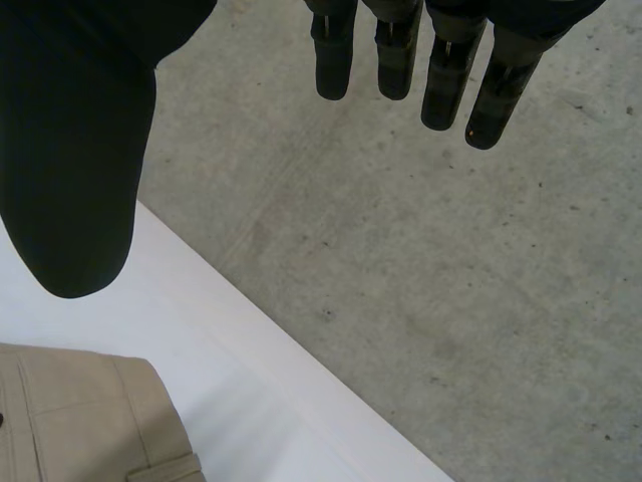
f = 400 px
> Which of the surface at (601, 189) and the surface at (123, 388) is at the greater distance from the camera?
The surface at (601, 189), by depth.
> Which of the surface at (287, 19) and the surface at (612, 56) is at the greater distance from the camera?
The surface at (287, 19), by depth.
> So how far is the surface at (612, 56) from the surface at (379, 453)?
About 660 millimetres.
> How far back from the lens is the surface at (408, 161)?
About 641 millimetres.
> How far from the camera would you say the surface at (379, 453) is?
Maybe 569 millimetres.
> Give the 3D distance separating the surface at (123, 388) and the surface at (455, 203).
Straight line: 516 millimetres.
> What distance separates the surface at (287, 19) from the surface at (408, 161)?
Best guess: 331 millimetres.
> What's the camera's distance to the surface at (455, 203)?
623 millimetres, roughly.
